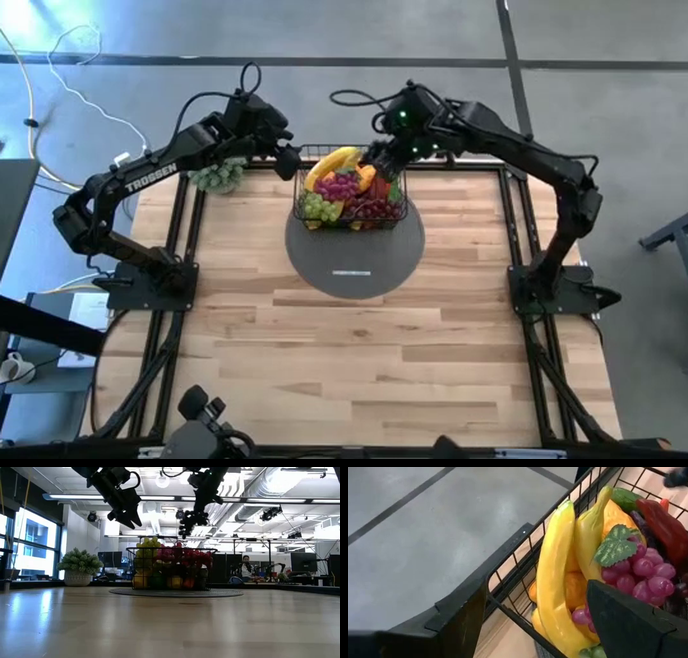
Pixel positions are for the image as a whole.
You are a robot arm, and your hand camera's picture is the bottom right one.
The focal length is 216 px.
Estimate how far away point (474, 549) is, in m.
1.359
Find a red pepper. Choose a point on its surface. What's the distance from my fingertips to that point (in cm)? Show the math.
Where the fingertips would meet: pixel (541, 589), depth: about 11.0 cm
Red pepper: pixel (667, 530), depth: about 25.8 cm
Ahead = object depth - fingertip depth = 25.8 - 11.0 = 14.8 cm
Right of the fingertips: about 16.6 cm
Down from the fingertips: about -4.5 cm
Straight-line distance = sqrt(ahead^2 + right^2 + down^2) = sqrt(14.8^2 + 16.6^2 + (-4.5)^2) = 22.7 cm
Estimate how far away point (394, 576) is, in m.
1.287
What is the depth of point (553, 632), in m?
0.240
